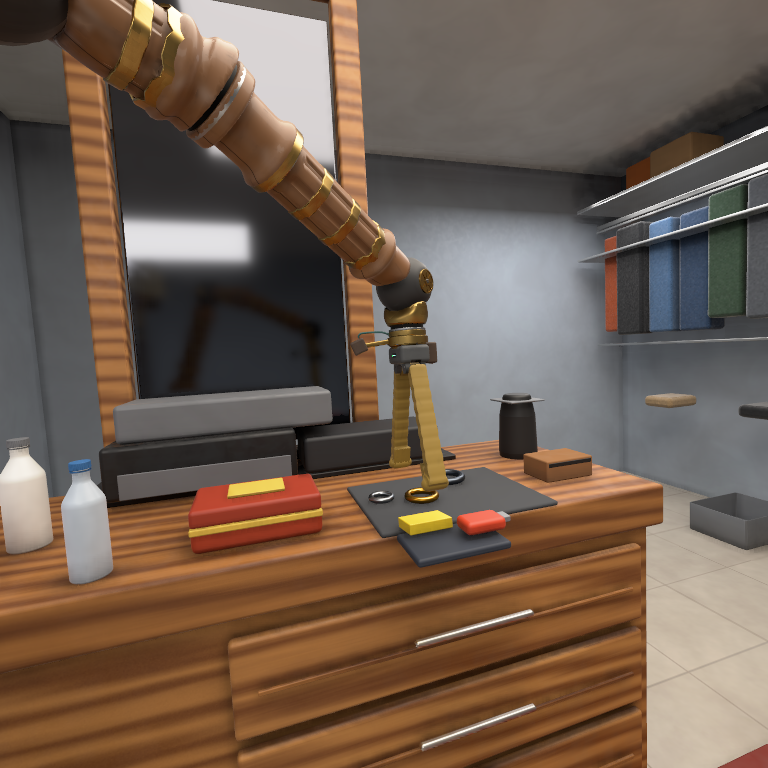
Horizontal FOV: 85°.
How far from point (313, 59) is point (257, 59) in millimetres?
159

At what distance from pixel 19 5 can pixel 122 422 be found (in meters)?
0.807

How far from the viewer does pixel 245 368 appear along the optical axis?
120.4 cm

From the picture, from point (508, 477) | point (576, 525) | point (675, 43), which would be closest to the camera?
point (576, 525)

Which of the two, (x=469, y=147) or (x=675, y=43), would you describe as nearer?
(x=675, y=43)

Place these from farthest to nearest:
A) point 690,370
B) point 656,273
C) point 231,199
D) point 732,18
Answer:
1. point 690,370
2. point 656,273
3. point 732,18
4. point 231,199

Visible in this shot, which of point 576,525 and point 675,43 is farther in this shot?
point 675,43

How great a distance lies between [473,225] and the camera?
3.412 meters

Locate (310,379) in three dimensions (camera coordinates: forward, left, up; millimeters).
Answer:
(1261, 222, 14)

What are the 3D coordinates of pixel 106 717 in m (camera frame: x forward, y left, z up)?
(0.627, 0.416, -0.500)

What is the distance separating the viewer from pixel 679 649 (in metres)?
1.704

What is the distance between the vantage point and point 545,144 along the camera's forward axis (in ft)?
10.256

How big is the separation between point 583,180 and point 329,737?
4.272 m

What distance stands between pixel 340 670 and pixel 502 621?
29.9 centimetres

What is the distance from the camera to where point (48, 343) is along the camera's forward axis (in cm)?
258.9

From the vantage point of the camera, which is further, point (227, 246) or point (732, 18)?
point (732, 18)

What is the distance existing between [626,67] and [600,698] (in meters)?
2.910

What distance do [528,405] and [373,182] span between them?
2569 millimetres

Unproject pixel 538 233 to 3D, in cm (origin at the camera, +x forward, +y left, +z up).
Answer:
(360.1, -133.1, 129.6)

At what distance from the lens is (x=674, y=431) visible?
11.541 ft

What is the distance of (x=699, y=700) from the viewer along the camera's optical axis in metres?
1.461

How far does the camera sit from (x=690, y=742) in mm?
1312

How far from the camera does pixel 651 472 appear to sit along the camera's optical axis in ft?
12.313
